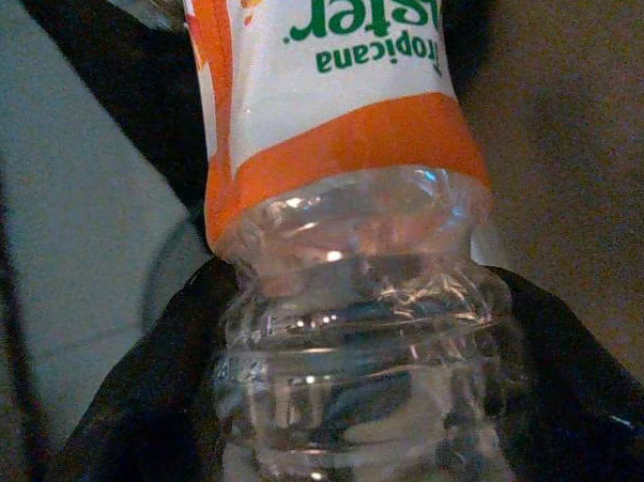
Query: In this picture, how far from the camera is the spot at pixel (x=182, y=378)?
Options: 12.1 centimetres | 6.2 centimetres | 3.2 centimetres
Result: 6.2 centimetres
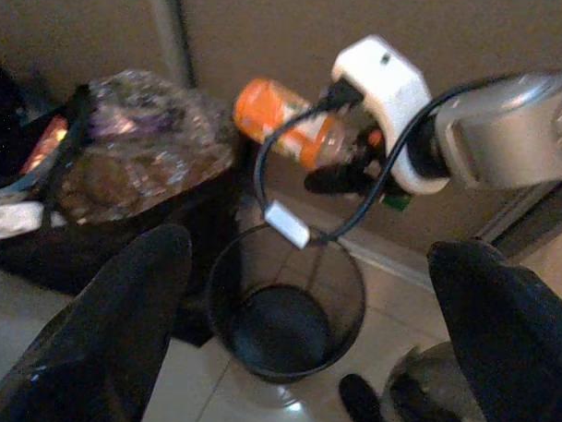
Query: In this picture, how far from the camera is the spot at pixel (x=535, y=394)?
Options: 6.3 centimetres | 11.8 centimetres | 22.2 centimetres
Result: 6.3 centimetres
